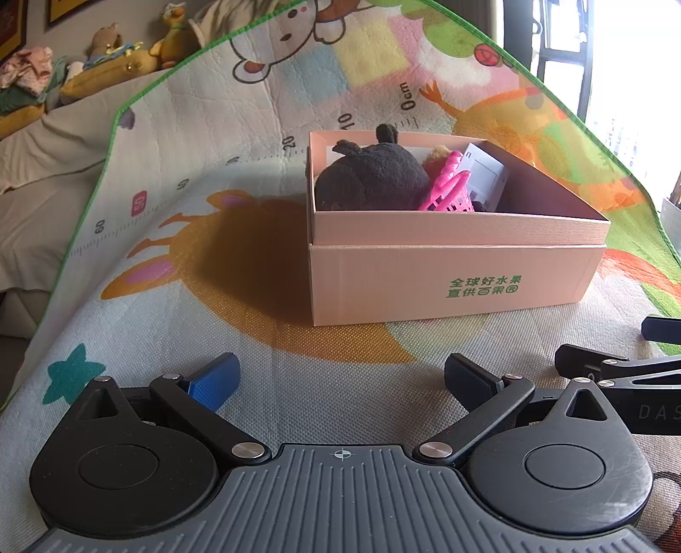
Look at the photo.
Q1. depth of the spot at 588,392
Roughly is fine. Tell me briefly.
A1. In camera coordinates, the spot at 588,392 has a depth of 3in.

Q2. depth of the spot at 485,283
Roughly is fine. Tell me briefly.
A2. In camera coordinates, the spot at 485,283 has a depth of 7in.

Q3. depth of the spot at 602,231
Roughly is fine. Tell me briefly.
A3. In camera coordinates, the spot at 602,231 has a depth of 6in.

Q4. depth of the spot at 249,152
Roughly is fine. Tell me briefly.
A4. In camera coordinates, the spot at 249,152 has a depth of 19in.

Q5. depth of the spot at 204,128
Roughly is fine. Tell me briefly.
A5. In camera coordinates, the spot at 204,128 has a depth of 19in.

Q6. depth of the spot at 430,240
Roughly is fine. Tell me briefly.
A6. In camera coordinates, the spot at 430,240 has a depth of 6in.

